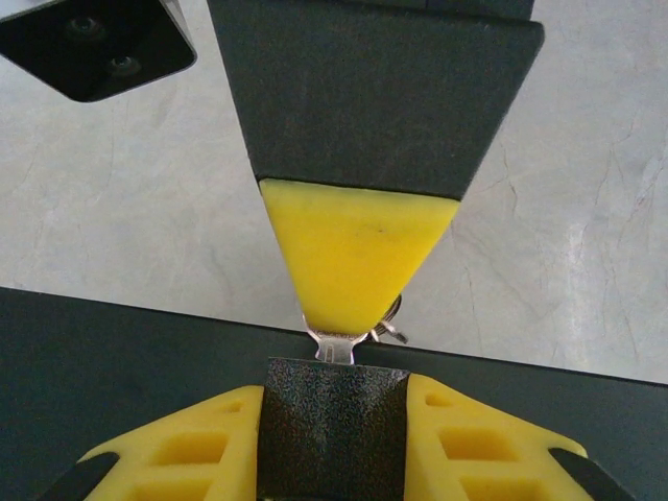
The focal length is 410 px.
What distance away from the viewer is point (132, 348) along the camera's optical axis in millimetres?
100

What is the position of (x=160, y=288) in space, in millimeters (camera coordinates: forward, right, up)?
(288, -118, -26)

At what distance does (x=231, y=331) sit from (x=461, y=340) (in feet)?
0.68

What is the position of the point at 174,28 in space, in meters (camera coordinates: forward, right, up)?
(0.114, -0.043, 0.063)

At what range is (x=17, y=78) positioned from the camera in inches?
13.81

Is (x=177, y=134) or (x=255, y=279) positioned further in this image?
(x=177, y=134)

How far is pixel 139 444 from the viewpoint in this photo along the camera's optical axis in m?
0.07

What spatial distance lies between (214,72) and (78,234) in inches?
6.71

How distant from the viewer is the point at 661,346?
264 millimetres

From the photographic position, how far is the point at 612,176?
0.30 metres

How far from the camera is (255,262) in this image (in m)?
0.29

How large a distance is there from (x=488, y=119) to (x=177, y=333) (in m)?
0.08

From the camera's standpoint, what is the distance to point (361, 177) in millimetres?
65

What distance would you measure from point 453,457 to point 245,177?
0.894 feet

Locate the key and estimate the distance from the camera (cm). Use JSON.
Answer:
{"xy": [336, 346], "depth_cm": 9.5}

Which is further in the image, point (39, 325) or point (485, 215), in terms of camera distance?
point (485, 215)

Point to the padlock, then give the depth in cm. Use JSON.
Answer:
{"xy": [332, 448], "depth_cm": 8.1}

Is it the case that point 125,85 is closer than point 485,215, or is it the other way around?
point 125,85

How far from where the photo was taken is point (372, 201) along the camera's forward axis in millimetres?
66
